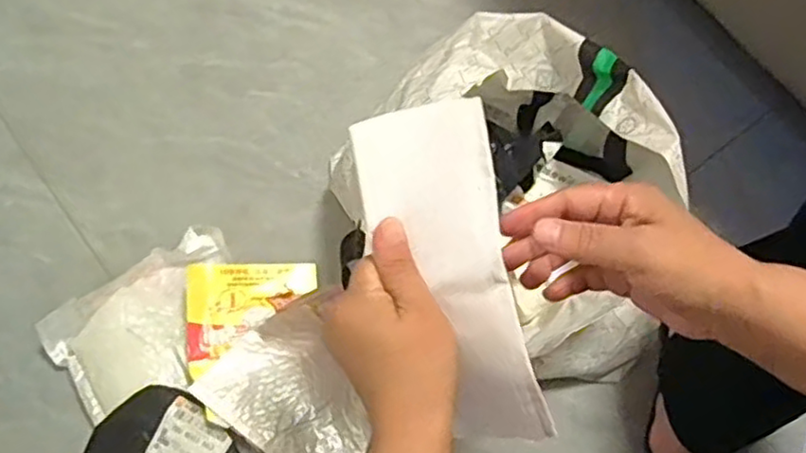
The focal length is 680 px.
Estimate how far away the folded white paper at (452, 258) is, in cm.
38.6
